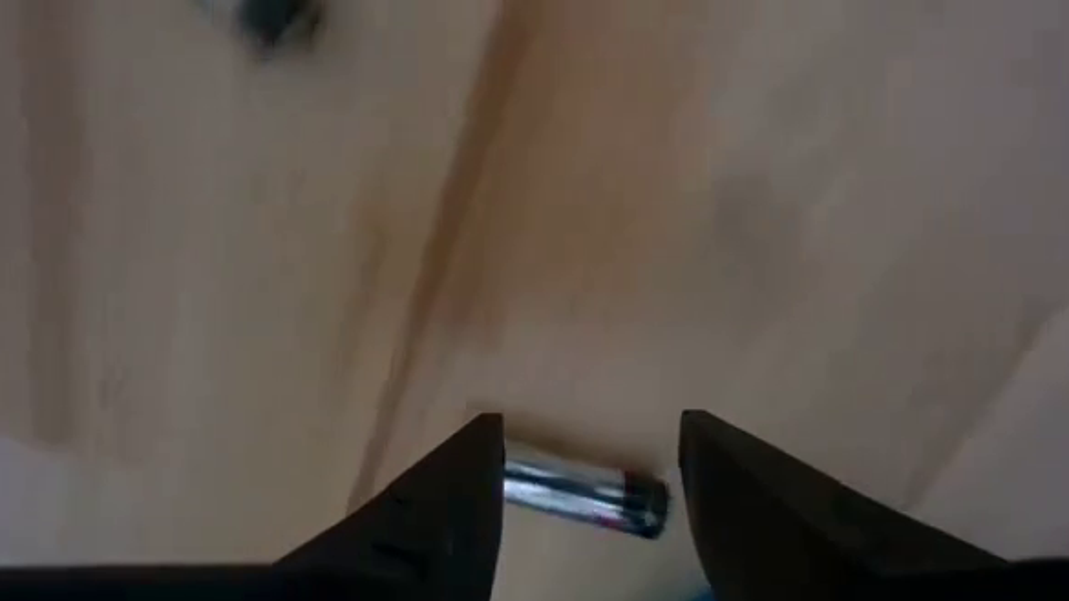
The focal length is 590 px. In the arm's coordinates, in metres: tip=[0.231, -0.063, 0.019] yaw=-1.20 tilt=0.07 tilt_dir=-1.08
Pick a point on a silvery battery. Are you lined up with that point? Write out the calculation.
Silvery battery: pixel (583, 497)
Going straight down, the gripper lands at: (577, 381)
Gap right in the picture ≈ 0.001 m
Gap up in the picture ≈ -0.028 m
Picture right, in the arm's axes = (cos(yaw), sin(yaw)) = (cos(-1.20), sin(-1.20)) = (0.362, -0.932)
Picture up, in the arm's axes = (-sin(yaw), cos(yaw)) = (0.932, 0.362)
Move = gap right × picture right + gap up × picture up = 0.001 × (0.362, -0.932) + (-0.028) × (0.932, 0.362) = (-0.026, -0.011) m
Goal = tip + move = (0.231, -0.063) + (-0.026, -0.011) = (0.205, -0.074) m
Length of the move = √((-0.026)² + (-0.011)²) = 0.028 m
Lined up (within 0.02 m)? 0.028 ≥ 0.02, so no
